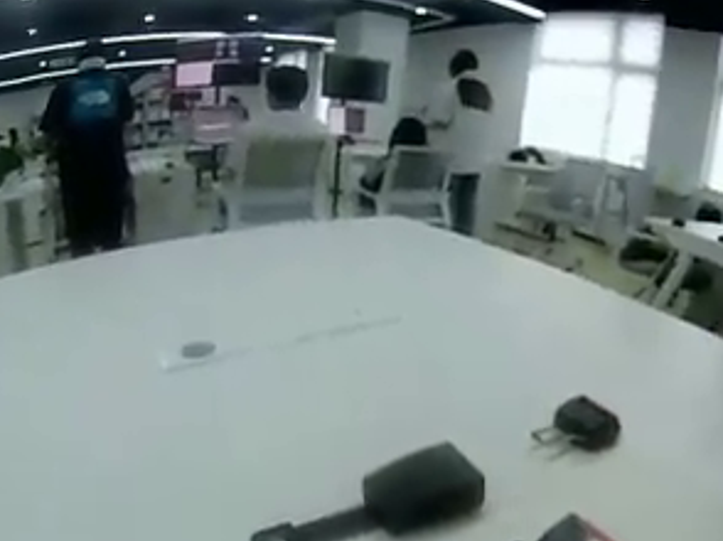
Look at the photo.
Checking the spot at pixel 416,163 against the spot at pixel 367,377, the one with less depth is the spot at pixel 367,377.
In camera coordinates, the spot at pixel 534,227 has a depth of 398 cm.
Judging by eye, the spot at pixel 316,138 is 249 cm from the camera.
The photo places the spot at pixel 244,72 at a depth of 319 cm.
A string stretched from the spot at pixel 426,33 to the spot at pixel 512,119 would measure 179 cm.
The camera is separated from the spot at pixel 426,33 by 598 cm.
